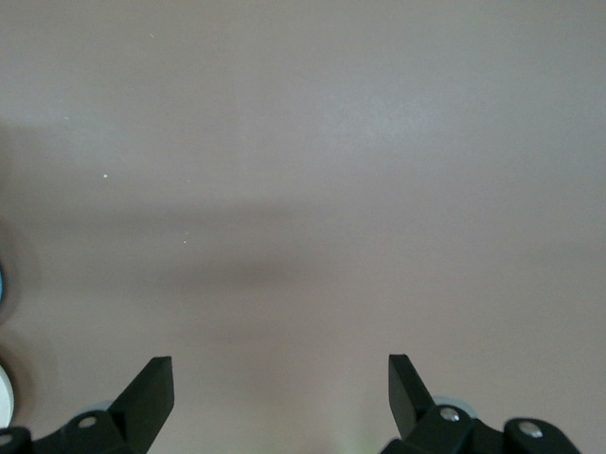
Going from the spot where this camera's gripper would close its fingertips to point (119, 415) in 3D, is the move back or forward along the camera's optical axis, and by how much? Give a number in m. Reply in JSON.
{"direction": "back", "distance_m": 0.051}

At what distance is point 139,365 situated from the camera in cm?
63.1

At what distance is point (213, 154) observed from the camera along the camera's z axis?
55.5 cm

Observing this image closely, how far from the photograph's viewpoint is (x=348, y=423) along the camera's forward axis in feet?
2.101

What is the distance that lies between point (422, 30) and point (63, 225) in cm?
62.2

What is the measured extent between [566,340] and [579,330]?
0.086 feet

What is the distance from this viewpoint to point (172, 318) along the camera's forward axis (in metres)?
0.612

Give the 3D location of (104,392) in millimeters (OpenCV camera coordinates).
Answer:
(-357, 292, 646)

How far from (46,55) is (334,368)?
659 millimetres

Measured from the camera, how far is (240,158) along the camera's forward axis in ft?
1.820

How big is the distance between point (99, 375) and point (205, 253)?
0.303m

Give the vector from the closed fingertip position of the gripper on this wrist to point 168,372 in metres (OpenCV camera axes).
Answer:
(-0.045, -0.001, -0.015)

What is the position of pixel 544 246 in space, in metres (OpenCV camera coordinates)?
(0.372, 0.028, 0.564)

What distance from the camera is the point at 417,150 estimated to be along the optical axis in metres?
0.543

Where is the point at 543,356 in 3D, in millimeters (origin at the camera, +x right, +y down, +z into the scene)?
(395, 212, 601)

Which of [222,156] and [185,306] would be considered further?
[185,306]

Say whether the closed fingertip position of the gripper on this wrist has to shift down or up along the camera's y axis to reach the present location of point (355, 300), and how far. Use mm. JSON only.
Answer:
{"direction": "down", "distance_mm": 57}

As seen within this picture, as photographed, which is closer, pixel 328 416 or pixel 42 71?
pixel 42 71

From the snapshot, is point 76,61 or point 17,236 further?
point 17,236

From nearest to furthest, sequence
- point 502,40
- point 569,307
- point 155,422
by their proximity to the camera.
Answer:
point 155,422, point 502,40, point 569,307

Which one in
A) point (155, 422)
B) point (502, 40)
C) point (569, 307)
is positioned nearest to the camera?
point (155, 422)

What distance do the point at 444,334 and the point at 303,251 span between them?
271 mm

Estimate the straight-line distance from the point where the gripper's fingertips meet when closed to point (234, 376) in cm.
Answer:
51.7

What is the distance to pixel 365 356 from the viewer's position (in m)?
0.613

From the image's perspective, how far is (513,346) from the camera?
59.9 cm

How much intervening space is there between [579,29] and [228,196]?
21.56 inches

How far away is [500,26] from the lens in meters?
0.504
